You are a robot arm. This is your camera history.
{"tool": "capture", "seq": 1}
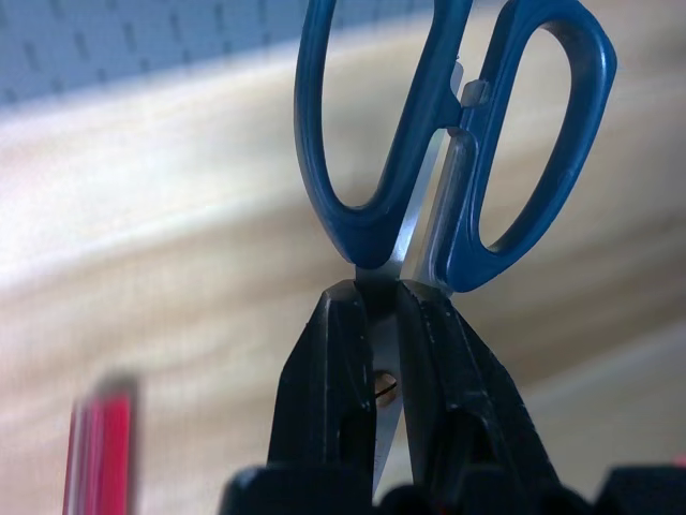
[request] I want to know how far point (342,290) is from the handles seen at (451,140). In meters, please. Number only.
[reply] 0.044
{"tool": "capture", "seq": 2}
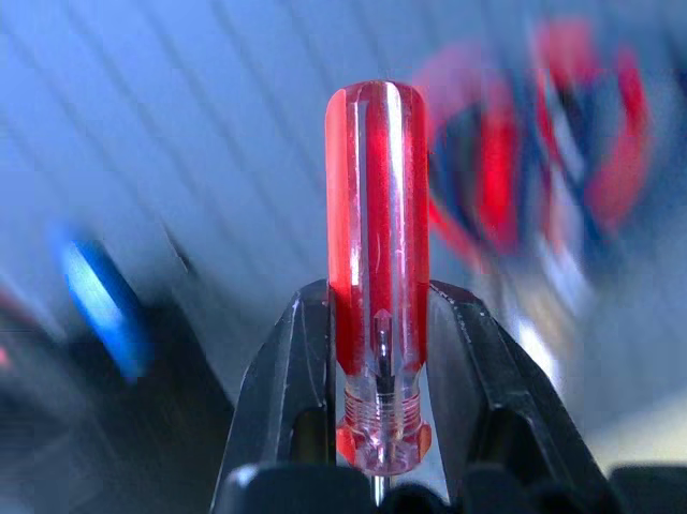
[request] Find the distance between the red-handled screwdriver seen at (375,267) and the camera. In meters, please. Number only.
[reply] 0.093
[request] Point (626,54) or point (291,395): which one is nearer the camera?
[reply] point (291,395)
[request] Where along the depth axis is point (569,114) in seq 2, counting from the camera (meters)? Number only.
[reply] 0.209
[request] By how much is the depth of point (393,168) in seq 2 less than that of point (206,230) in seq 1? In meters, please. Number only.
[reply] 0.134
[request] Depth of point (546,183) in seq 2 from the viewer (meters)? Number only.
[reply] 0.220
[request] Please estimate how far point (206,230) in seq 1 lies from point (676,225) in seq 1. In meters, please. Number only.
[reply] 0.257
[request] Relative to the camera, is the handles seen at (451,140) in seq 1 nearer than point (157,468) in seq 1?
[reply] yes
